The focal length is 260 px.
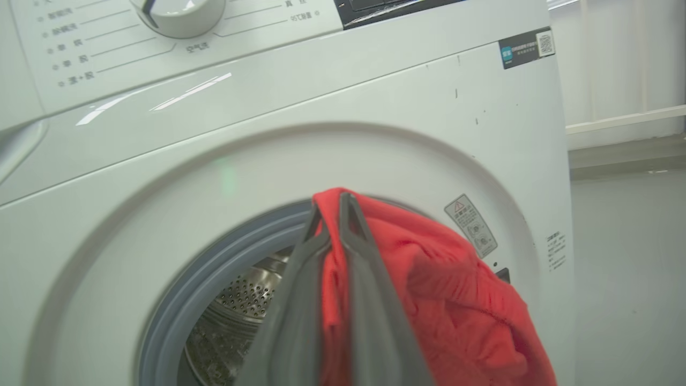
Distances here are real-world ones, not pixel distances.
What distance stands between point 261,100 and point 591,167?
1.750m

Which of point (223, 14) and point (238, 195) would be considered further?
point (238, 195)

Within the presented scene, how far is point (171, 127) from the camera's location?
6.90 inches

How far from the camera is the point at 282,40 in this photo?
183 mm

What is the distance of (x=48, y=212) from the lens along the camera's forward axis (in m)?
0.166

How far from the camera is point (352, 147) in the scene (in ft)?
0.728

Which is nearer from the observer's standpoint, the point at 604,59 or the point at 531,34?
the point at 531,34

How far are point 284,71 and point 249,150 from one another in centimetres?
6.3

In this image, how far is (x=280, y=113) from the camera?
19.0 cm

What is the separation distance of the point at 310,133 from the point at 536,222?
0.253 meters

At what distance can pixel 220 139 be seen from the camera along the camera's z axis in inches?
7.19

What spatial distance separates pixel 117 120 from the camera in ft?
0.548

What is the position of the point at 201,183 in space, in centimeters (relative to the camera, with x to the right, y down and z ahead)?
(-10.4, -0.2, 19.9)

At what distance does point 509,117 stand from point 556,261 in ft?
0.611

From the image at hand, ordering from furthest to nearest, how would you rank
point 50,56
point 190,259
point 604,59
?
point 604,59 > point 190,259 > point 50,56

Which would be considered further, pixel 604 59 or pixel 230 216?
pixel 604 59

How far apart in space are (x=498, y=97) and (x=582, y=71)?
195.1 cm

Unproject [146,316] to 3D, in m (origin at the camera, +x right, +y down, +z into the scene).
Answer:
(-0.158, 0.106, 0.213)

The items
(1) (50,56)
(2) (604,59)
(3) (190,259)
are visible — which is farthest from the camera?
(2) (604,59)

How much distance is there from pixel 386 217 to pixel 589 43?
216.5cm

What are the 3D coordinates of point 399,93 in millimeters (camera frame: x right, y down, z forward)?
(47, -74, 209)

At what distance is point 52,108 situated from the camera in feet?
0.515

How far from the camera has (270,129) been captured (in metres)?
0.189
